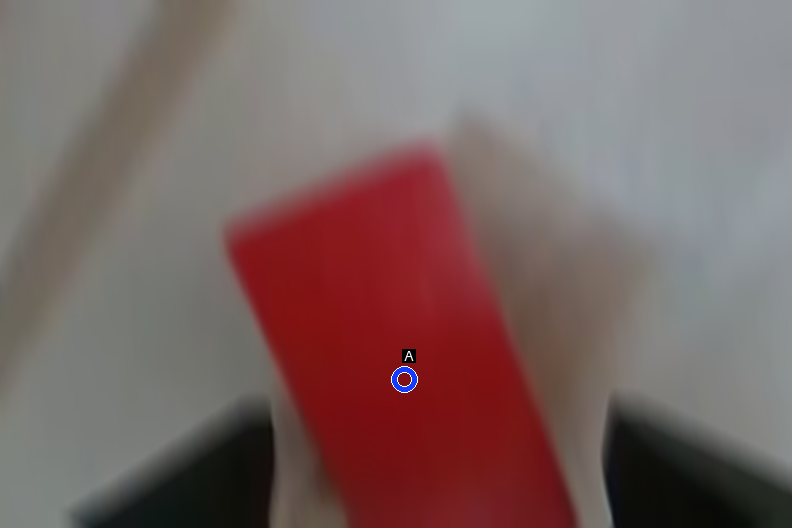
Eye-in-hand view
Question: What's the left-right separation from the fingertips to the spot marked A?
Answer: Left 0.6 cm

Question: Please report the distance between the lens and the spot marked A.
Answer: 9.7 cm

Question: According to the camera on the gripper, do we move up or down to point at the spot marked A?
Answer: Up

